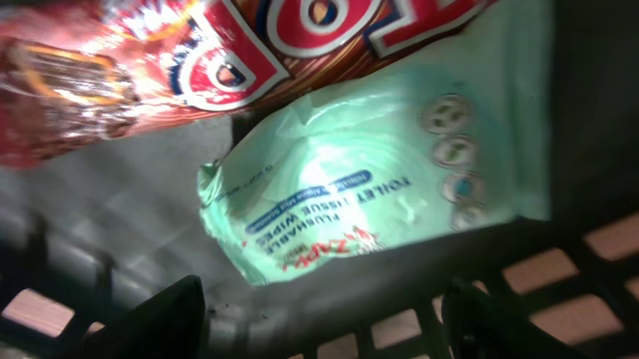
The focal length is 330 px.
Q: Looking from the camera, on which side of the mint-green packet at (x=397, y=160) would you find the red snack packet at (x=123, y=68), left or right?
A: left
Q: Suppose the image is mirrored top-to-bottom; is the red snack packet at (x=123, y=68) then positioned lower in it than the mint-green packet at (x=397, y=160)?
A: yes
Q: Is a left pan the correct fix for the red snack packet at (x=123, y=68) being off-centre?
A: yes
